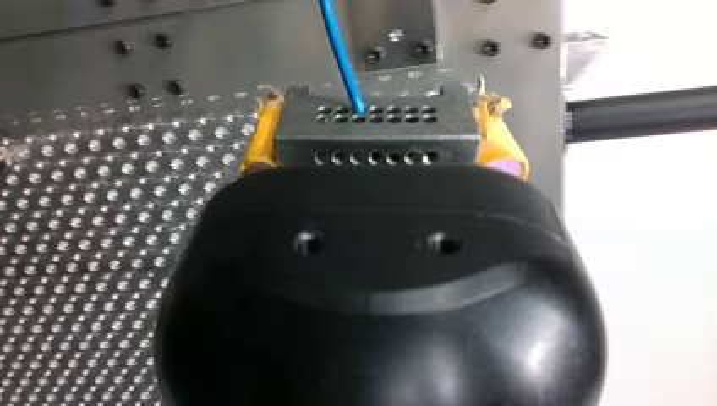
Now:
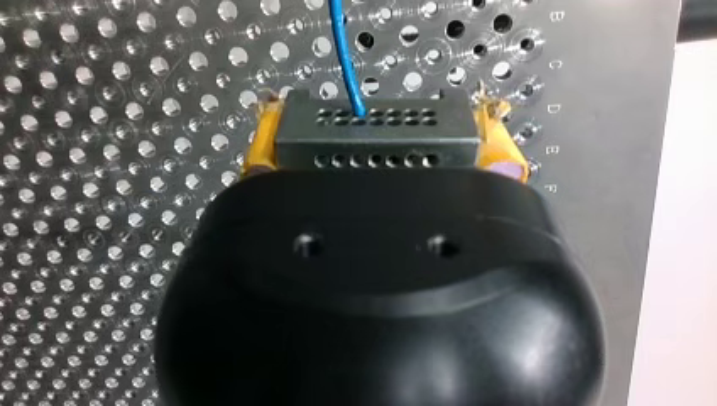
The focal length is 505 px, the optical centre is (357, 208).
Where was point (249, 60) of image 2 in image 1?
hidden
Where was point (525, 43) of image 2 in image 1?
hidden
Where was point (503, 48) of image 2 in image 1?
hidden
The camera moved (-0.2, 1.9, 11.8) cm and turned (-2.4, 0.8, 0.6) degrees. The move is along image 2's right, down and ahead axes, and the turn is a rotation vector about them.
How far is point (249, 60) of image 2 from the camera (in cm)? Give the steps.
In image 1: hidden, so can't triangulate
Estimated depth ≈ 24.1 cm
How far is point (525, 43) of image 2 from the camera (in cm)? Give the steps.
In image 1: hidden, so can't triangulate
Estimated depth ≈ 22.8 cm
